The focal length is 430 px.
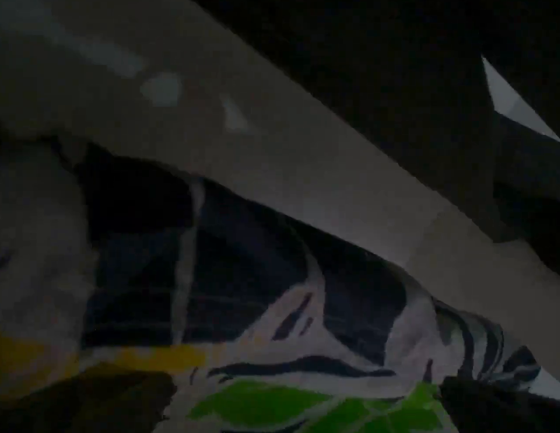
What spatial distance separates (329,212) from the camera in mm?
485

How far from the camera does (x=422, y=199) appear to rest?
55.3cm

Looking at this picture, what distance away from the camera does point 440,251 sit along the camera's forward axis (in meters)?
0.57

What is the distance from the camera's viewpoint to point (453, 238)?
56.7 cm

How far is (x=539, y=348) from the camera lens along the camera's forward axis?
0.44 metres

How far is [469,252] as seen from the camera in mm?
543

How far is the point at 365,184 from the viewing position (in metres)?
0.49

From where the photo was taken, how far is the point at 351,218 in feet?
1.66

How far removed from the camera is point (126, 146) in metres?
0.35
